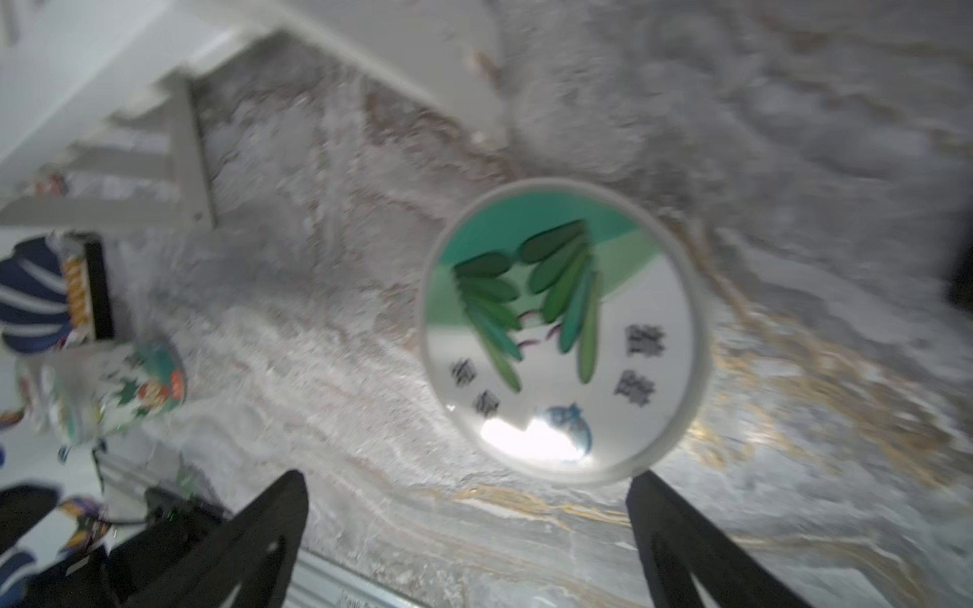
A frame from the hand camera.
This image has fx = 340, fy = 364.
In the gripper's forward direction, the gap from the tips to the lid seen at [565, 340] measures 4.0 centimeters.
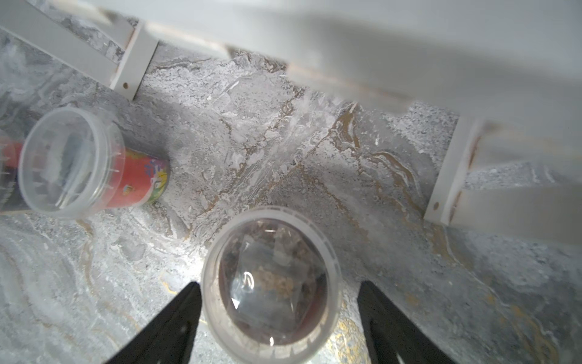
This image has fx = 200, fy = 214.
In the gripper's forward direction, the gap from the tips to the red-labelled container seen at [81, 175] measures 5.3 centimeters.
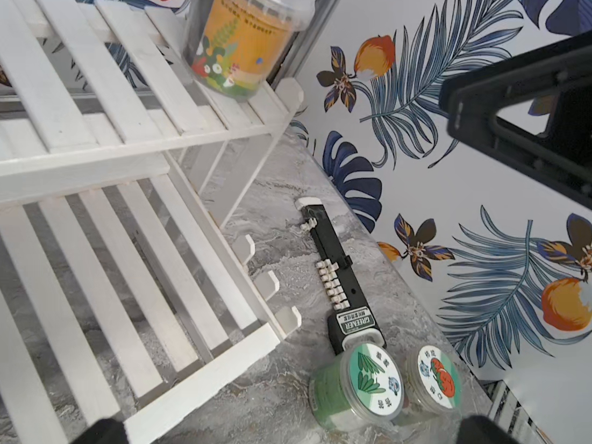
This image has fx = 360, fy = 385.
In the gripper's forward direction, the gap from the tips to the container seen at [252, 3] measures 14.8 centimeters.
